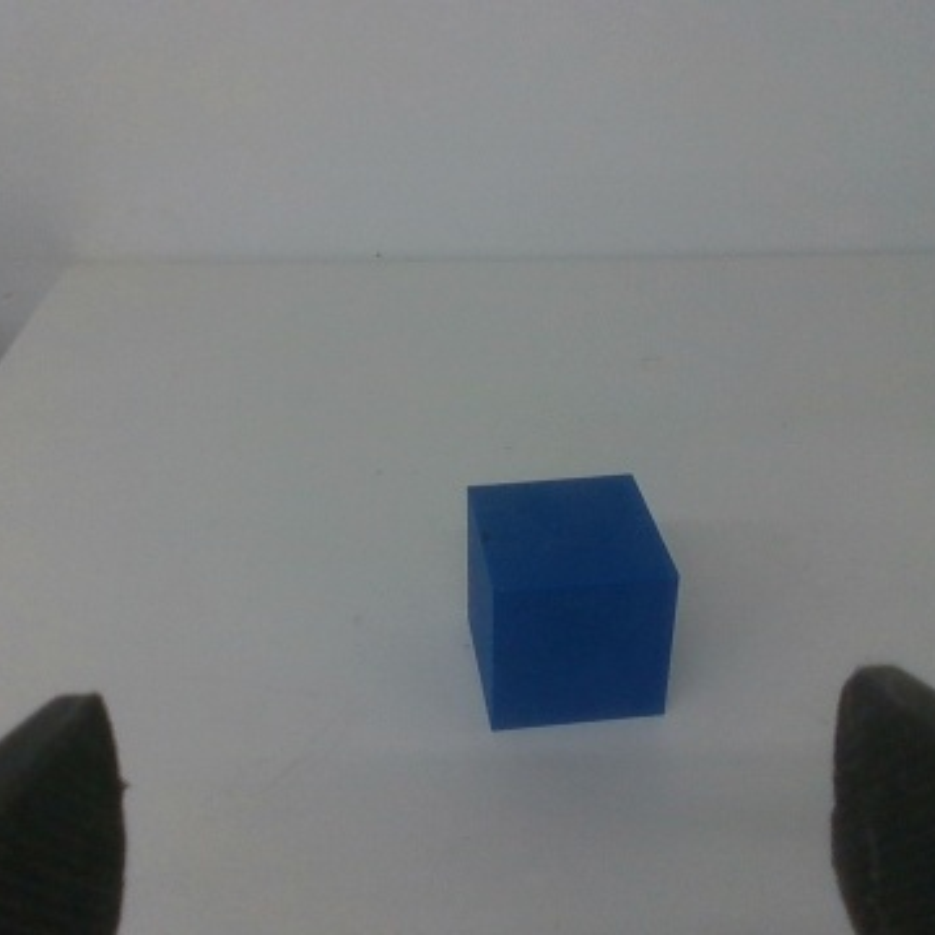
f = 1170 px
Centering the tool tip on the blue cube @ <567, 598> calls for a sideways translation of 3 cm to the right.
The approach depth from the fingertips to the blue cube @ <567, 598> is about 18 cm.
